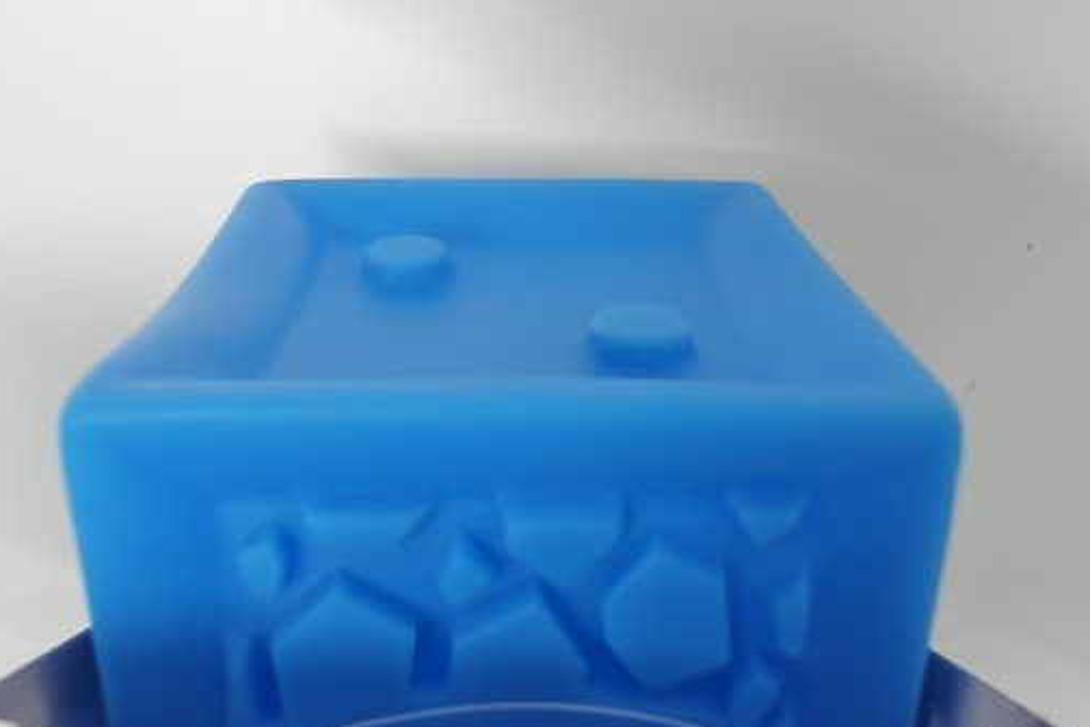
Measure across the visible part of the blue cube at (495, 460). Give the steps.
True span ≈ 5.6 cm
Opposite edges: (65, 460), (956, 460)
Span in pixels = 956 - 65 = 891 px
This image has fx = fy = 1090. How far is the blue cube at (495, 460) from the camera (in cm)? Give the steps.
Depth = focal length · true span / span in pixels = 1090 · 5.6 / 891 = 6.9 cm
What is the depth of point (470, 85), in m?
0.14
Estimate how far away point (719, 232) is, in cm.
10.3
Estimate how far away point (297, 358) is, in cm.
7.7
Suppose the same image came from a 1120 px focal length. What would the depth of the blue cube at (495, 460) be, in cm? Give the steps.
Depth = focal length · true span / span in pixels = 1120 · 5.6 / 891 = 7.0 cm
